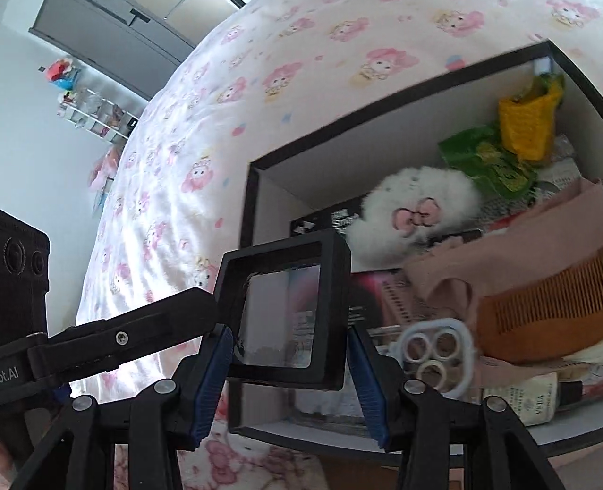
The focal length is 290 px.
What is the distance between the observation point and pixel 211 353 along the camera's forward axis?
0.091 meters

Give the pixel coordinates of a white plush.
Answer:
(418, 201)

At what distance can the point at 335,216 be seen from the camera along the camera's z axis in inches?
10.45

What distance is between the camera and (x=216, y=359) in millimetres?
92

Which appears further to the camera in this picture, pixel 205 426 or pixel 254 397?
pixel 254 397

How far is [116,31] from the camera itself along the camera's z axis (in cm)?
161.9

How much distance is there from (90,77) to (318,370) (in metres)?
3.092

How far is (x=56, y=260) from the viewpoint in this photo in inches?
63.00

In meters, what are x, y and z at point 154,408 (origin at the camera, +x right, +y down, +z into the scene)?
(-0.038, 0.043, 0.061)

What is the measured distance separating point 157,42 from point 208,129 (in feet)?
7.296

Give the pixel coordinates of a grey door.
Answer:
[101,21]

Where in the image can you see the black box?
(249, 225)

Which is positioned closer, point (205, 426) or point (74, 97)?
point (205, 426)

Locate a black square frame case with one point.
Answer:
(282, 253)

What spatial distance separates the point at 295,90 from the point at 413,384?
466 millimetres

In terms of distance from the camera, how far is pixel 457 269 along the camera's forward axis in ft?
0.547

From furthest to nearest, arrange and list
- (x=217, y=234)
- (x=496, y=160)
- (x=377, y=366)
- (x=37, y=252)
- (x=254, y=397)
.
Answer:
(x=217, y=234)
(x=254, y=397)
(x=496, y=160)
(x=37, y=252)
(x=377, y=366)

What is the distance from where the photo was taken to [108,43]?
1702 mm

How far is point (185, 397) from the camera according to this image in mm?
69

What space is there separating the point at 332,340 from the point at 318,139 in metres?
0.191

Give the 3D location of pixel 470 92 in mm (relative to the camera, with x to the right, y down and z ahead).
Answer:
(138, -124, 184)

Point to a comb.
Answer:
[564, 305]
